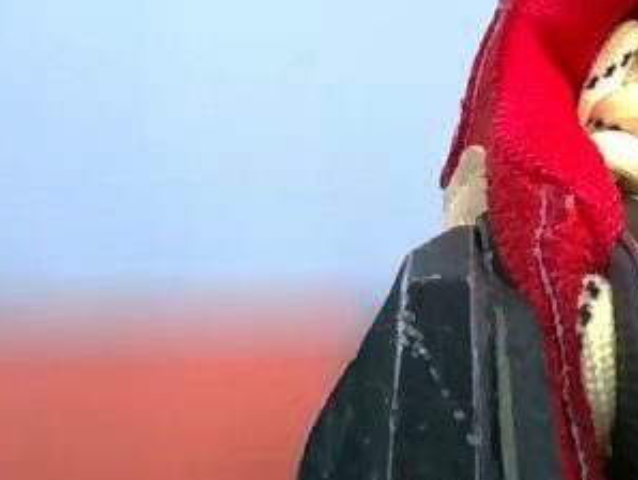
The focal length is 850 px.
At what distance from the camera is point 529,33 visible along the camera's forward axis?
90 mm

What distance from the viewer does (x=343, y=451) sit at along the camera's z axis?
0.065 m

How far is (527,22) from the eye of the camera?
0.091 m

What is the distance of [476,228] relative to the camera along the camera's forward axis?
8.7cm

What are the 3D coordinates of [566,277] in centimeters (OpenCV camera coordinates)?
(2.2, 0.3, 7.3)

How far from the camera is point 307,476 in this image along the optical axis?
0.213 feet

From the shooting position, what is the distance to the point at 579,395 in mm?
71

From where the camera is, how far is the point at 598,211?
7.5 centimetres

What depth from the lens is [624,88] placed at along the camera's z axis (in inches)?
3.79

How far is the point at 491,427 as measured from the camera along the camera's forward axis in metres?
0.062

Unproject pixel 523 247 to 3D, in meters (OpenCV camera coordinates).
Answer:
(0.019, 0.001, 0.076)

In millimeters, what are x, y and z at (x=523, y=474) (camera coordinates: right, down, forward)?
(15, 17, 60)
